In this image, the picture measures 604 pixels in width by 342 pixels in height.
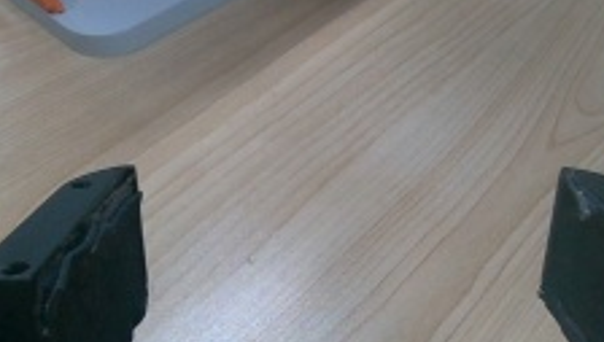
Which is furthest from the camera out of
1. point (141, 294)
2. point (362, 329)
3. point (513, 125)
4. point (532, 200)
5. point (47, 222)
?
point (513, 125)

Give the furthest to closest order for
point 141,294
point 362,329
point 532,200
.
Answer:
1. point 532,200
2. point 362,329
3. point 141,294

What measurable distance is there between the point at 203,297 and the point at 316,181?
0.065 metres

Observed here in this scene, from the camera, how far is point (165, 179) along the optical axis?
22.6 centimetres

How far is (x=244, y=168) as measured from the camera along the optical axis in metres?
0.232

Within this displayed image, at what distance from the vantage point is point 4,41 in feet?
0.892

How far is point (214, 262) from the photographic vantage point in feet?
0.670

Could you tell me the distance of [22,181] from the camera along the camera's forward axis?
222 millimetres

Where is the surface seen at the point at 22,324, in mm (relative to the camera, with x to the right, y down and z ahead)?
(-35, 19, 73)

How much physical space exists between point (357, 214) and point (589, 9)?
7.68 inches

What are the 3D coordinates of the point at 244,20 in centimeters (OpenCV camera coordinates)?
(-2.8, -7.3, 29.3)

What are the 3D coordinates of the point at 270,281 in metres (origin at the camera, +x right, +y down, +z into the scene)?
(-0.011, 0.038, 0.200)

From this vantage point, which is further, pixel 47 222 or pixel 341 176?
pixel 341 176

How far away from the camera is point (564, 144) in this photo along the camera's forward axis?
0.252m

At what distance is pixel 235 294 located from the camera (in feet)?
0.645

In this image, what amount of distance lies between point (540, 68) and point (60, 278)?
26.1 centimetres

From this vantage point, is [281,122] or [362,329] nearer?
[362,329]

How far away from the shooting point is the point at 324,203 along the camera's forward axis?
22.3 centimetres

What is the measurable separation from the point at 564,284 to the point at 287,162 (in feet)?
0.491

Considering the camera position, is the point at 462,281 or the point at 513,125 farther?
the point at 513,125

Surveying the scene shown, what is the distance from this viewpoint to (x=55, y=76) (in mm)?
259

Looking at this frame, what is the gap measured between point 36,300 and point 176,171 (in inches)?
6.26
